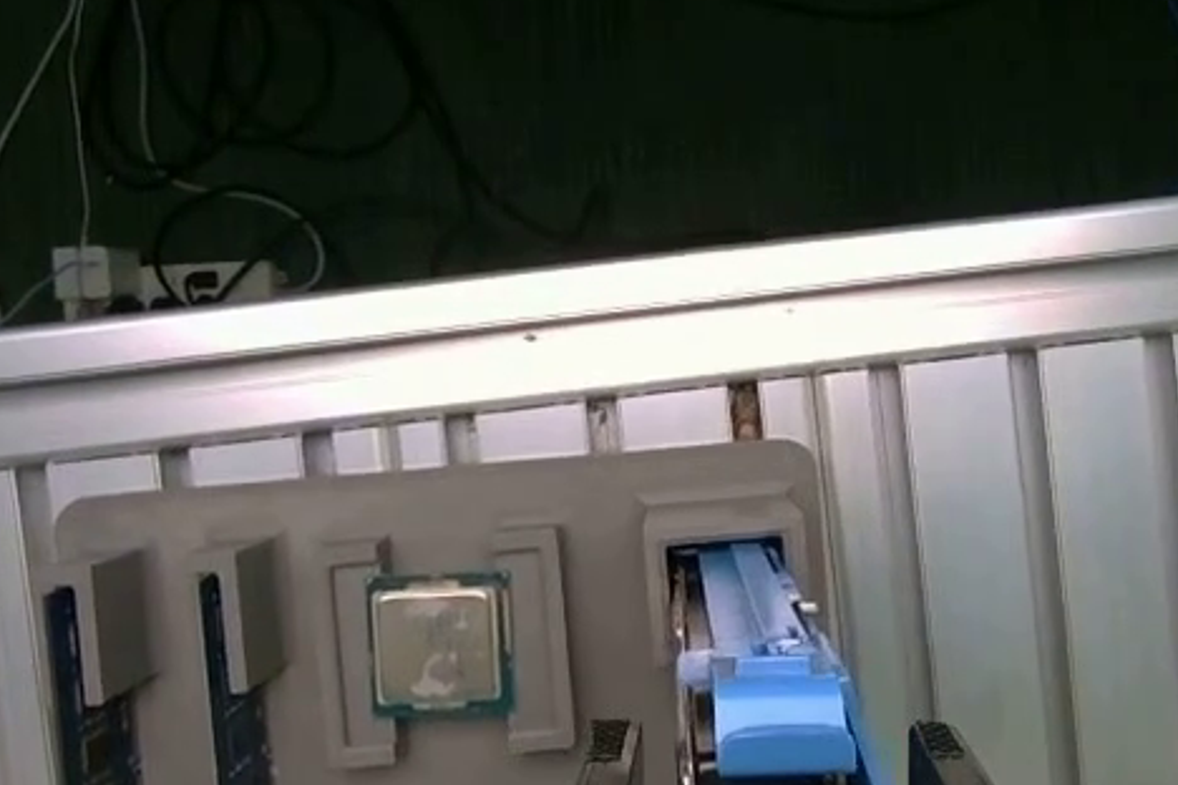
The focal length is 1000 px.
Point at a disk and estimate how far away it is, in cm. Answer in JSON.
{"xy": [763, 640], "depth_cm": 16.5}
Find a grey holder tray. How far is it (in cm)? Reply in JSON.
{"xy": [602, 489], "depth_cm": 27.2}
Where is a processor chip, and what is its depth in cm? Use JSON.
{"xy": [441, 645], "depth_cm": 25.9}
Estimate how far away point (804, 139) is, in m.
1.114
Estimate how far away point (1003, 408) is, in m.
0.283
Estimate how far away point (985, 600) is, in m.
0.284
